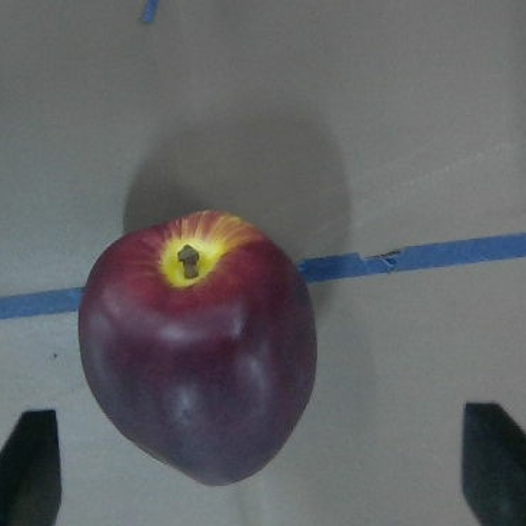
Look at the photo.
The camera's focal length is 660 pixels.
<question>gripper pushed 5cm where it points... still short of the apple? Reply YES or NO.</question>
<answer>NO.</answer>
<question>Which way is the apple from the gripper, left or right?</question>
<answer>left</answer>
